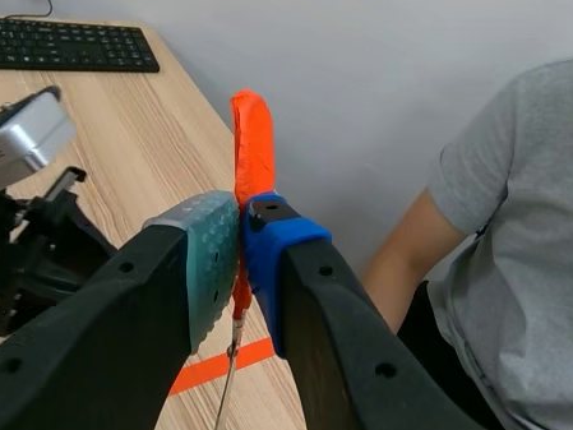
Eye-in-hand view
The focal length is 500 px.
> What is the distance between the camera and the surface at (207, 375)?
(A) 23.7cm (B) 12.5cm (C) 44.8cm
C
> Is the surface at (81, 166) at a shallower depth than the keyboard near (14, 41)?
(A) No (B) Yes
B
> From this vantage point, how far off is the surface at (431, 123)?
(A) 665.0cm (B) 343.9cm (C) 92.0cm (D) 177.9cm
C
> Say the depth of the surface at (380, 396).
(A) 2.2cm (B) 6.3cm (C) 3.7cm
B
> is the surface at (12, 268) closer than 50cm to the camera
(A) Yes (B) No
A
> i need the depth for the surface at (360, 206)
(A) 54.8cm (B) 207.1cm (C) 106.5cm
C
